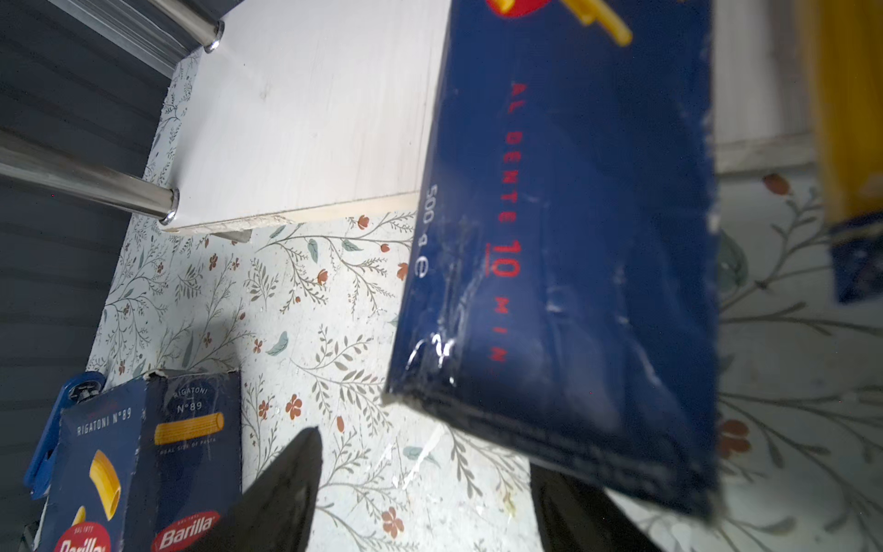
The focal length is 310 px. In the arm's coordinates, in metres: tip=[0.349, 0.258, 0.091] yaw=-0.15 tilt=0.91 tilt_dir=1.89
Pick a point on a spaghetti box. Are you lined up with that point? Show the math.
Spaghetti box: pixel (148, 464)
Where the gripper would land if lowered straight down: (498, 417)
Error right in the image ≈ -0.214 m
Error up in the image ≈ -0.031 m
Image right, in the arm's axes = (cos(yaw), sin(yaw)) = (cos(-0.15), sin(-0.15)) = (0.989, -0.149)
Image up, in the arm's axes = (-sin(yaw), cos(yaw)) = (0.149, 0.989)
Move = error right × image right + error up × image up = -0.214 × (0.989, -0.149) + (-0.031) × (0.149, 0.989) = (-0.216, 0.001) m
Target = tip + move = (0.349, 0.258) + (-0.216, 0.001) = (0.133, 0.259) m
Distance to move = √((-0.216)² + 0.001²) = 0.216 m
Lined up (within 0.02 m)? 0.216 ≥ 0.02, so no
